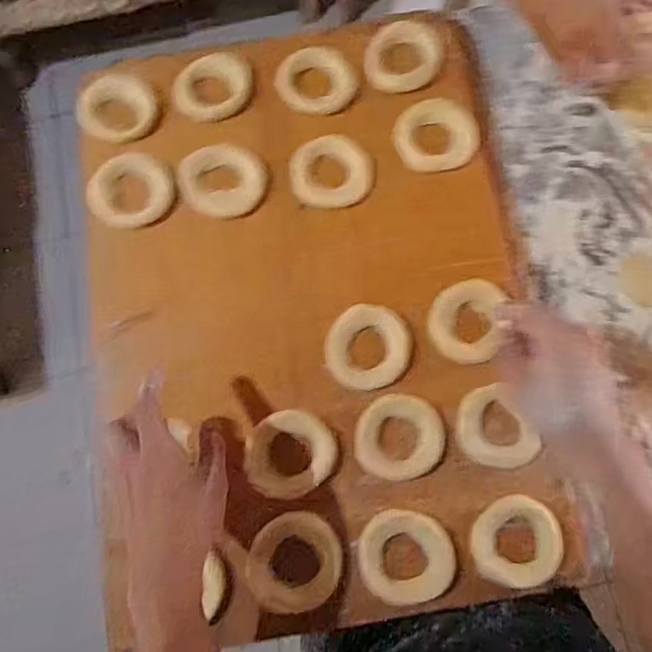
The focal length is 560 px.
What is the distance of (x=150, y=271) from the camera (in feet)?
1.872

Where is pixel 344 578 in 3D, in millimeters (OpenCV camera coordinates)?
(17, 224, 504)

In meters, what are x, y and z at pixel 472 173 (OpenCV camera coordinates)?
(0.157, -0.163, 0.583)

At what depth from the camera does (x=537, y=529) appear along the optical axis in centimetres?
49.5

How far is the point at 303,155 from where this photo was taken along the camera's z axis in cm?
58.4

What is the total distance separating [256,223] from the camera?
587mm

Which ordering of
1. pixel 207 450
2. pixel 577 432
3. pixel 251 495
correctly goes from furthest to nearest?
pixel 251 495 → pixel 207 450 → pixel 577 432

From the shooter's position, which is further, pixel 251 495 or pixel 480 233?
pixel 480 233

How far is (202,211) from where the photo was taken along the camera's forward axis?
1.901 ft

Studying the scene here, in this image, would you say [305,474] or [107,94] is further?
[107,94]

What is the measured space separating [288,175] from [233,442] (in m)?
0.276

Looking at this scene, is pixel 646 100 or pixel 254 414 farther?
pixel 646 100

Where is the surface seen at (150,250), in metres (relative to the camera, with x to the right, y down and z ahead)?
(-0.177, -0.077, 0.571)

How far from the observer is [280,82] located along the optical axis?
602mm

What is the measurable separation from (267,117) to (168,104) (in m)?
0.109

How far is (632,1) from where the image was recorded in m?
0.512

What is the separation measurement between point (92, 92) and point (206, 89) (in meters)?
0.142

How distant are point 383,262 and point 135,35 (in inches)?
56.42

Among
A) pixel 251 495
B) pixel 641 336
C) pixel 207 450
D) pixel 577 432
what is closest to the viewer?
pixel 577 432

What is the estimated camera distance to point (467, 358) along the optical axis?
52.6 centimetres

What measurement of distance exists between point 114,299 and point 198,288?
0.265ft

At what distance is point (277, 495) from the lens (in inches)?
20.29

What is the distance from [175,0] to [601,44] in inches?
56.65
